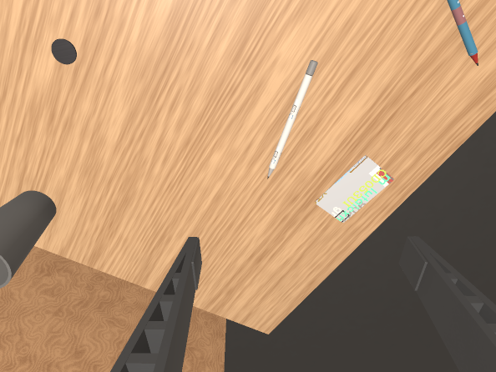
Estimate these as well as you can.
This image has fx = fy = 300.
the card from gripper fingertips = 0.272 m.
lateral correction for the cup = Left.
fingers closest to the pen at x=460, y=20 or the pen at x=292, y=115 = The pen at x=292, y=115.
